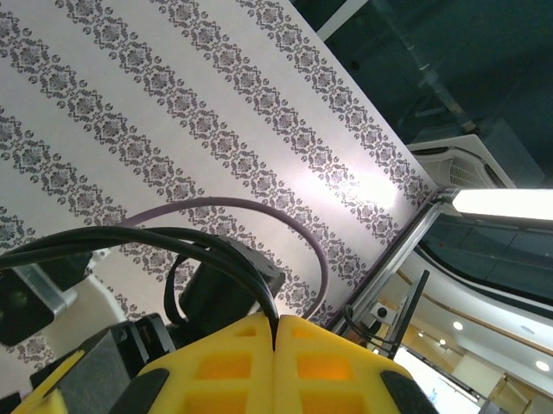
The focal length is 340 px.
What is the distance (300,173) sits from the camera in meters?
0.777

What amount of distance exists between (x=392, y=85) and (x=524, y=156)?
1123 millimetres

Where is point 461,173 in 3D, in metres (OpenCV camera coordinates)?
(1.354, -0.256, 2.391)

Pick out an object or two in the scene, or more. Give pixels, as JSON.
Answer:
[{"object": "black cable", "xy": [155, 237]}]

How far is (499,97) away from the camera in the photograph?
7.448ft

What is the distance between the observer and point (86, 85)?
2.081 feet

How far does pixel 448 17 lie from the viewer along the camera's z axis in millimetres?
2152

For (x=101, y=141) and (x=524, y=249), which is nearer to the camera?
(x=101, y=141)

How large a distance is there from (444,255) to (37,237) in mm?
3828

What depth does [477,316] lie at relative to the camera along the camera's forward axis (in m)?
3.424

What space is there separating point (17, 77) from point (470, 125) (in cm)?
257.4

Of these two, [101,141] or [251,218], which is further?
[251,218]

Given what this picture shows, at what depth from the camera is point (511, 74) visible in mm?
2116

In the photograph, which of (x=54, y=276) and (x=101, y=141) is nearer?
(x=54, y=276)

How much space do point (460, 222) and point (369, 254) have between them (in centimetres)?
286.8

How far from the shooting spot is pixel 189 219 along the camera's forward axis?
712 millimetres

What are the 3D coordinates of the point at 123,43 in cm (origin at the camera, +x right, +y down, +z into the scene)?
(-28.3, -32.0, 64.7)

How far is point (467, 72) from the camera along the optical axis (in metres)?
2.329
